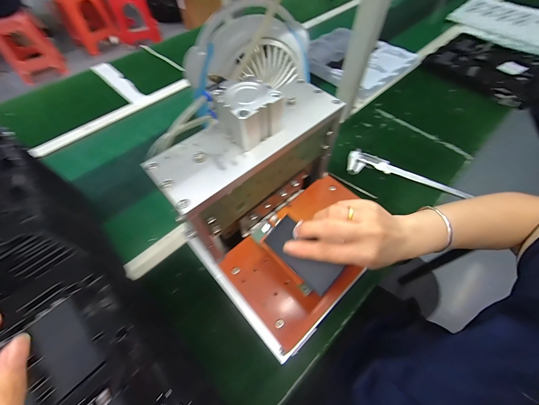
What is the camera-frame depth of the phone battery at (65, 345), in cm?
23.3
